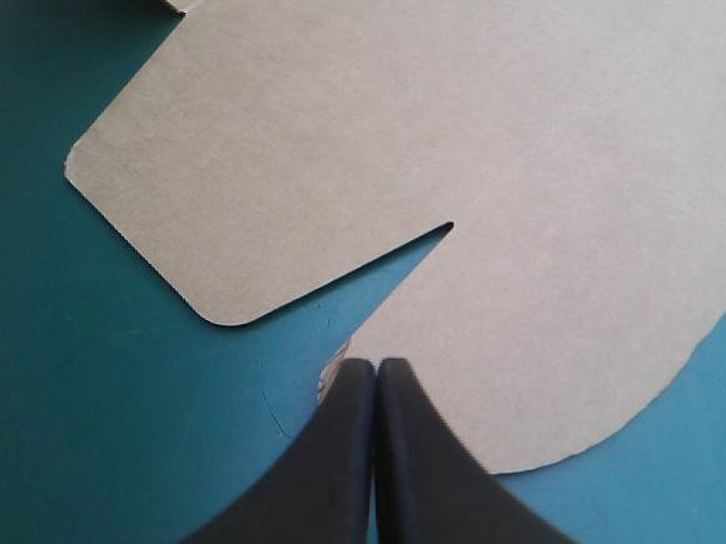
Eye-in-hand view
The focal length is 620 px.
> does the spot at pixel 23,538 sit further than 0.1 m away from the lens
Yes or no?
yes
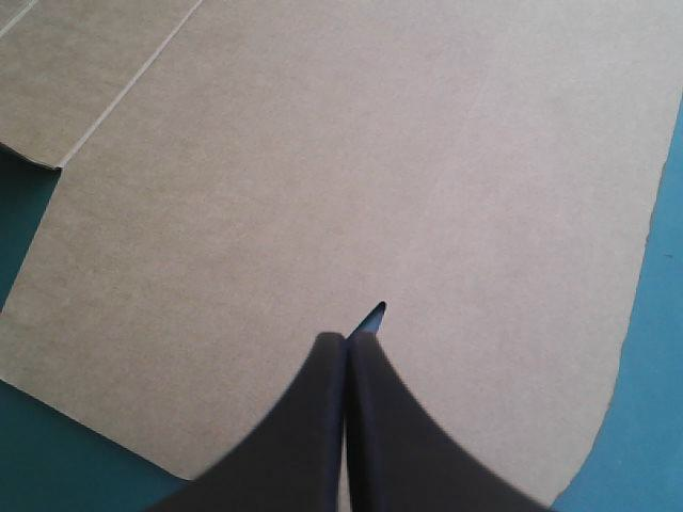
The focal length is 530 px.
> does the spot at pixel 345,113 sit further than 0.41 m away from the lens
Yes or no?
no
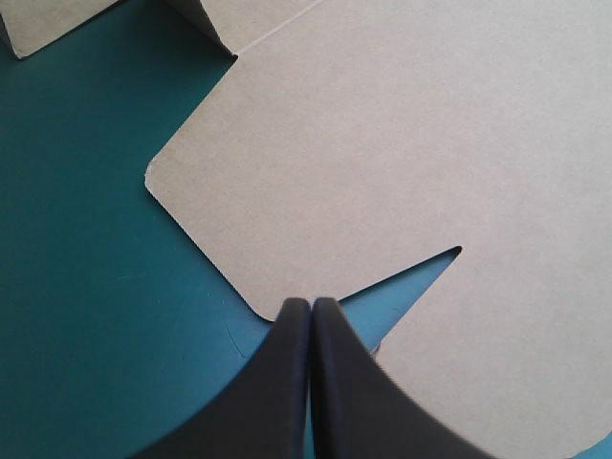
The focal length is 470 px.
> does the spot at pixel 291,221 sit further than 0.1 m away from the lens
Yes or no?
yes
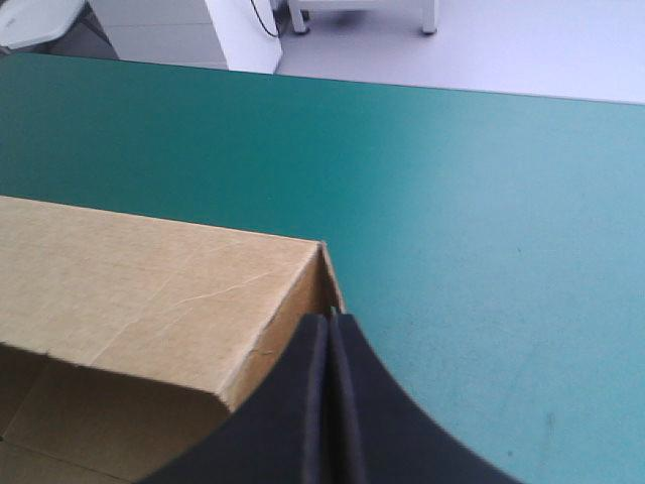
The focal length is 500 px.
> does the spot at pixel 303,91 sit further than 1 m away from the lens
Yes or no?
no
